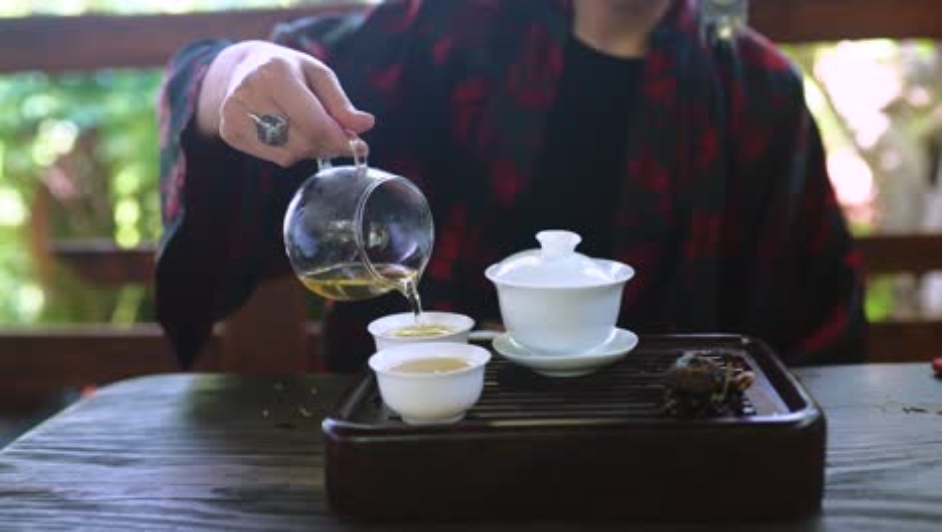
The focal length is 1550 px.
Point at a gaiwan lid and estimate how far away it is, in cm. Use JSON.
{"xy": [558, 264], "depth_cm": 112.2}
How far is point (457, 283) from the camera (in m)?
1.564
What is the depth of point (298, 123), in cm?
120.1
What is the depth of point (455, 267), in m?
1.566
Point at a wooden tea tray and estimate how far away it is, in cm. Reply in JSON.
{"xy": [586, 448], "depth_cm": 102.3}
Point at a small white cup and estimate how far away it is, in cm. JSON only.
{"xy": [431, 385], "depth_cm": 104.1}
